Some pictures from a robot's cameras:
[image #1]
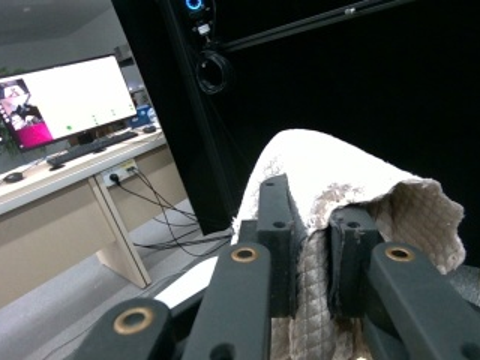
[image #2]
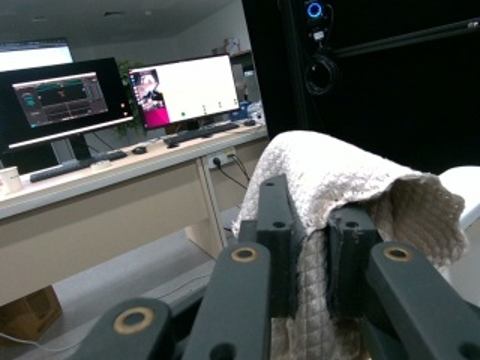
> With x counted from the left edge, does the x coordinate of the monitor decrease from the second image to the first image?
yes
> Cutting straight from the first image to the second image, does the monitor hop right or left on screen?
right
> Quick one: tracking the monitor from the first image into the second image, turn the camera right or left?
right
